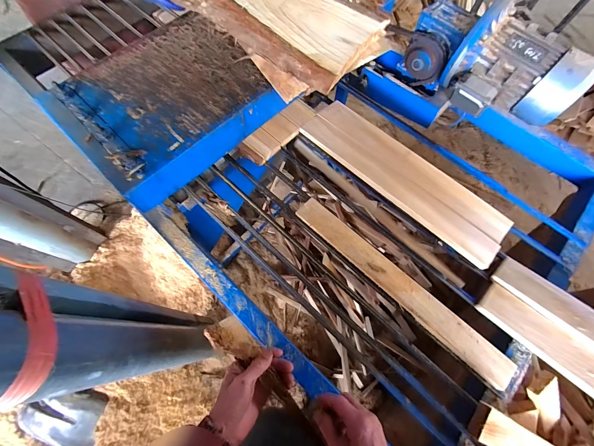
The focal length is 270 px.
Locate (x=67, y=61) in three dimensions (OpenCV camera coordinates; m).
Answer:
(-0.720, -0.508, 0.834)

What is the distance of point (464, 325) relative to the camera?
0.488m

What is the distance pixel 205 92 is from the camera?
53.9 centimetres

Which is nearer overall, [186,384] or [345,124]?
[345,124]

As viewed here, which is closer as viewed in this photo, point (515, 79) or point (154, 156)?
point (154, 156)

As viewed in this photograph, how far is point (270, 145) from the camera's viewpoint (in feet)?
2.101

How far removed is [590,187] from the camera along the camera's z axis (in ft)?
2.184

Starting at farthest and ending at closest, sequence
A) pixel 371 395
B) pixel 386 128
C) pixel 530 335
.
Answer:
pixel 386 128 → pixel 371 395 → pixel 530 335

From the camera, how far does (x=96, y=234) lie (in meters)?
1.276

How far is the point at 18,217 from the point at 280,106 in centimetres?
106.2

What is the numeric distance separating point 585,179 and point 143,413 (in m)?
1.743

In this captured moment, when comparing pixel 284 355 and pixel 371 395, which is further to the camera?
pixel 371 395

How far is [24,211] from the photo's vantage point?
0.964 m

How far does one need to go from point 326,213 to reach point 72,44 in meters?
0.945

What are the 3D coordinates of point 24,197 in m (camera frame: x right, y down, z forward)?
(-0.955, -0.088, 0.932)

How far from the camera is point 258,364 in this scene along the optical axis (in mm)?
406

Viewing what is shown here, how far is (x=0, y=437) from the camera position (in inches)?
41.31

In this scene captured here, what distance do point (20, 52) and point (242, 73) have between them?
74.5cm

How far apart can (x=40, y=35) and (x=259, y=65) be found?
77.2 cm

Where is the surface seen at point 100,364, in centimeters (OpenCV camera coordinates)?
(-31.4, 22.6, 42.4)

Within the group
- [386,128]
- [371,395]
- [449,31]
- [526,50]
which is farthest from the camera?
[386,128]

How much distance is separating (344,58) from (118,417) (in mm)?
1523

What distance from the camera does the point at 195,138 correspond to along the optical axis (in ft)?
1.647
